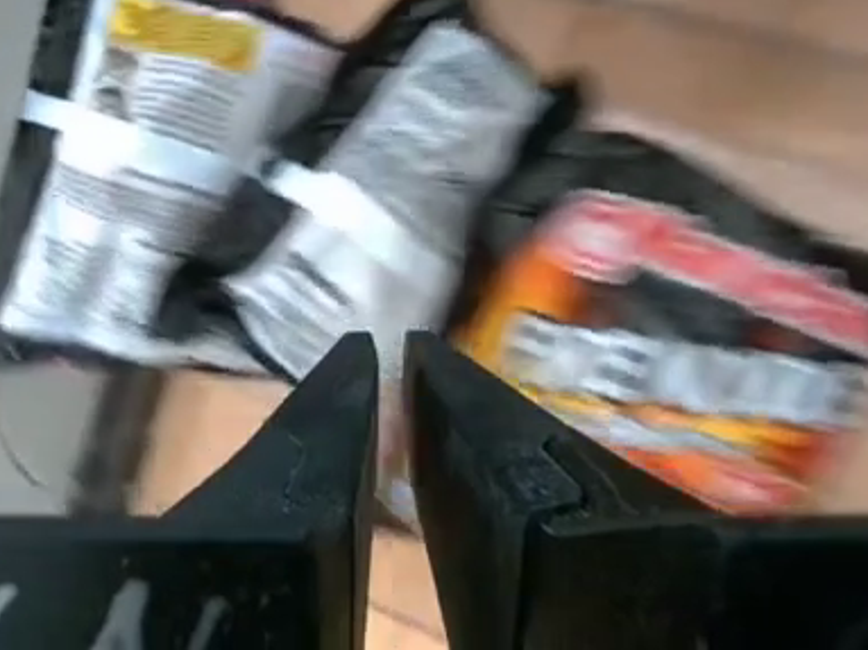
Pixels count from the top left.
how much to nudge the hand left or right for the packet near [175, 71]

2 in to the left

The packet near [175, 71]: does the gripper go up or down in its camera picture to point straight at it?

up

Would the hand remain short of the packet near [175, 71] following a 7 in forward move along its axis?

no

